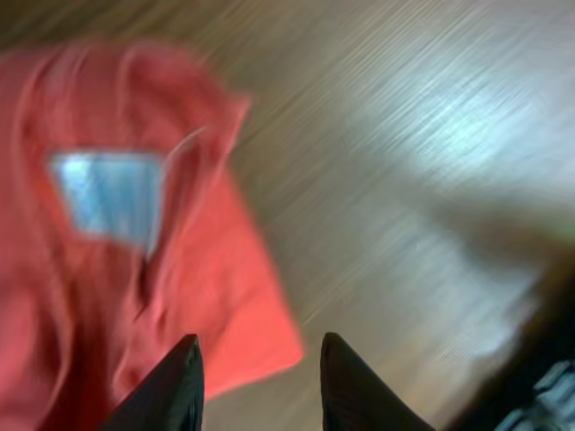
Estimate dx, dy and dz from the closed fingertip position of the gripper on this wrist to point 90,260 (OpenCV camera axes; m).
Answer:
(-0.082, -0.014, 0.074)

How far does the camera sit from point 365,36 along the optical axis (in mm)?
207

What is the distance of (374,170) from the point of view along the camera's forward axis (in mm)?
223

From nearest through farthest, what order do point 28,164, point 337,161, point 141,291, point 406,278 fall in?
point 28,164
point 141,291
point 337,161
point 406,278

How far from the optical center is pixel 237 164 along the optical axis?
19.9cm

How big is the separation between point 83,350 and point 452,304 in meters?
0.217

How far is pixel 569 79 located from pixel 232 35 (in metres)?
0.211

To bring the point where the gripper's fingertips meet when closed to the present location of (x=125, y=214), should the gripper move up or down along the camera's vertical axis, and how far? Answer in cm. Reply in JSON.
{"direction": "up", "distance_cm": 3.4}

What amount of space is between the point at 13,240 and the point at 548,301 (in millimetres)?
325

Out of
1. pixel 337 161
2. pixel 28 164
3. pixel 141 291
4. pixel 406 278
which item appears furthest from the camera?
pixel 406 278

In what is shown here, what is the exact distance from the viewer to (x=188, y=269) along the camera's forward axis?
18.9cm

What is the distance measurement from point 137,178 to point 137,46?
62 mm

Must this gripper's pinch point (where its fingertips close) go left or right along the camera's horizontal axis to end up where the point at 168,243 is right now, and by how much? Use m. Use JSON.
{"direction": "left", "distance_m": 0.050}

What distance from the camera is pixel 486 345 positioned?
27.2 cm

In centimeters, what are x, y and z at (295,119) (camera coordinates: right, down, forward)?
(0.4, -5.0, 20.4)

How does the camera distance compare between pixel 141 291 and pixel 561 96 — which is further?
pixel 561 96

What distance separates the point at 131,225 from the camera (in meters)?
0.174

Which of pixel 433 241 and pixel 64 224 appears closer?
pixel 64 224

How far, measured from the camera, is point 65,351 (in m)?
0.165

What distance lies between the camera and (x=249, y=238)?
0.679 feet

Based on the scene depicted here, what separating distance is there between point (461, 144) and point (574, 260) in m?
0.129

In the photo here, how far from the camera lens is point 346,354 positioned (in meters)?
0.079

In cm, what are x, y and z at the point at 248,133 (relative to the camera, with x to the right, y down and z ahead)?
(-2.0, -4.2, 19.8)

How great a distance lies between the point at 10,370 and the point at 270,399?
0.138 meters

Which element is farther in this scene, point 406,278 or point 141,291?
point 406,278

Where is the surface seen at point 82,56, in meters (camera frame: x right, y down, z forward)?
(-0.088, -0.068, 0.161)

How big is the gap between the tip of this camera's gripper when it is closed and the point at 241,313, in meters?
0.114
